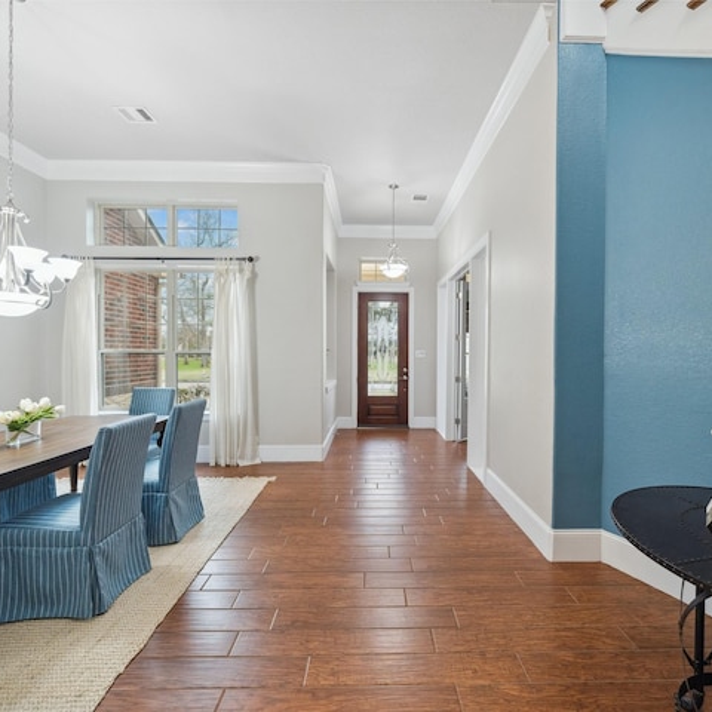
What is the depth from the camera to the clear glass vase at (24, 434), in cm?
273.6
